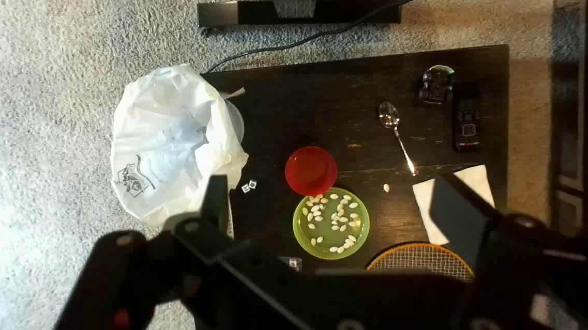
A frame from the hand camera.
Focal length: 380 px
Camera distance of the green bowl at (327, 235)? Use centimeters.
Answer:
94.3 centimeters, roughly.
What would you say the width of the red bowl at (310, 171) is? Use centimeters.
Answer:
I'd put it at 12.6 centimeters.
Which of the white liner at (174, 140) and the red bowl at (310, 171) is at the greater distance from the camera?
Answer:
It would be the red bowl.
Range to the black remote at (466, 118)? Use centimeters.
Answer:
Approximately 85.4 centimeters.
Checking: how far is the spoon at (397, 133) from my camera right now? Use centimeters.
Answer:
About 89.1 centimeters.
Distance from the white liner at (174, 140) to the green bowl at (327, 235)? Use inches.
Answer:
They're about 18.7 inches apart.
